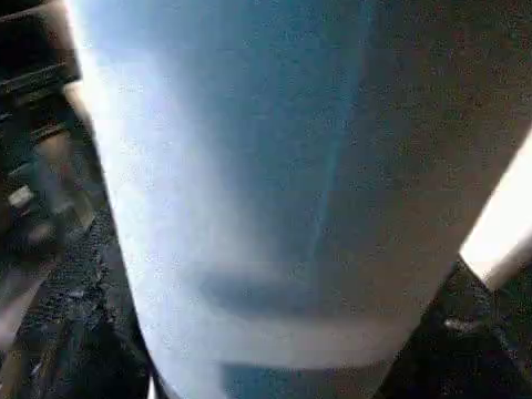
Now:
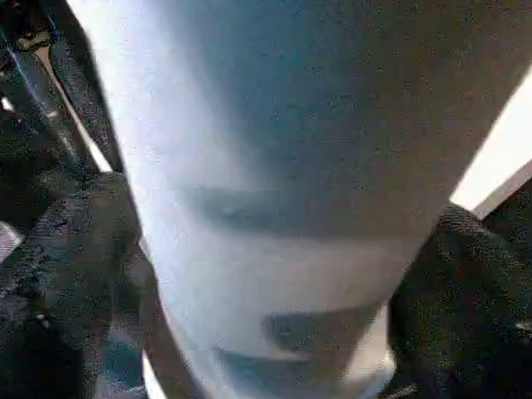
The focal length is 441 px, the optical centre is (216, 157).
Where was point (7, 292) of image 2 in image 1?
on the gripper
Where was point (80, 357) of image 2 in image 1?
on the gripper
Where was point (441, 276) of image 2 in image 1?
on the gripper
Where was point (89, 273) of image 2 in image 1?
on the gripper
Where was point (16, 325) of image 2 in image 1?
on the gripper
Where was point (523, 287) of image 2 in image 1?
on the gripper
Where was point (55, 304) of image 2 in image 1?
on the gripper
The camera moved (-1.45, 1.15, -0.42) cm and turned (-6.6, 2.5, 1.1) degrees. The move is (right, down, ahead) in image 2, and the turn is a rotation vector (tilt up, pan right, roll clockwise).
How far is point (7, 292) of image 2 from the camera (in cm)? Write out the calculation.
In image 1: it moves with the camera, so can't triangulate
Estimated depth ≈ 6.7 cm
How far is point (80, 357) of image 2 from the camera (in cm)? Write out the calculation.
In image 1: it moves with the camera, so can't triangulate
Estimated depth ≈ 6.9 cm
